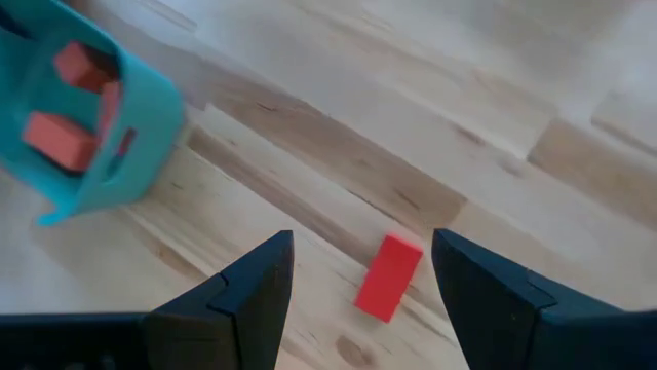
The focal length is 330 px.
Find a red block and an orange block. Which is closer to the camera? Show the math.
Red block: at (393, 266), depth ≈ 24.7 cm
Orange block: at (53, 135), depth ≈ 29.2 cm
Compare the depths: 24.7 < 29.2
Answer: red block
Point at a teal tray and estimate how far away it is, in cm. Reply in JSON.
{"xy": [42, 25], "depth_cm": 32.3}
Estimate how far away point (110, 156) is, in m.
0.231
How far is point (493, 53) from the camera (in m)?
0.247
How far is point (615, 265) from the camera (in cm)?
23.0
